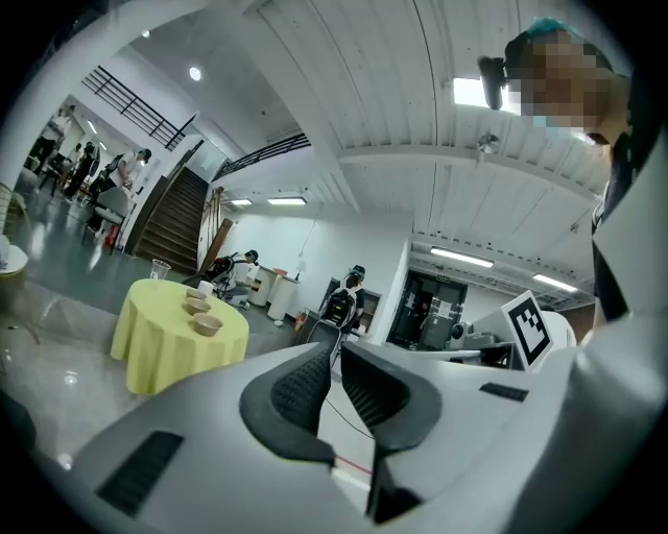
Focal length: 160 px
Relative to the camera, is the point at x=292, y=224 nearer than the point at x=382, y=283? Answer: Nope.
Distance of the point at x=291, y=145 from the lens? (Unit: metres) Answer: ~2.83 m.
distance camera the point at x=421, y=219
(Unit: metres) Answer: ~2.59 m.
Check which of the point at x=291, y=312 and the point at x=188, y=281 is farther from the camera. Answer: The point at x=291, y=312.
